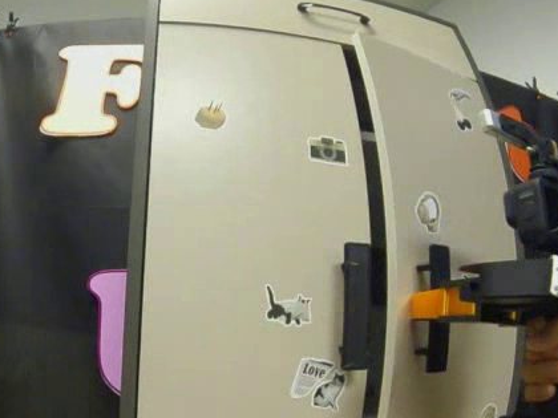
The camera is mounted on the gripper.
<question>Quick one: depth of the surface at 395,378? A rough figure will do.</question>
<answer>40 cm</answer>
<question>Please identify which of the surface at 185,337 and the surface at 444,151 is nearest the camera.</question>
<answer>the surface at 185,337</answer>
<question>Quick one: depth of the surface at 100,84? A rough figure will do.</question>
<answer>87 cm</answer>
<question>camera distance: the surface at 284,15 less than the surface at 158,262? (Y/N)</question>
<answer>N</answer>
<question>Find the distance between the surface at 395,378 and the surface at 100,84. A rough figure will do.</question>
<answer>87 cm</answer>
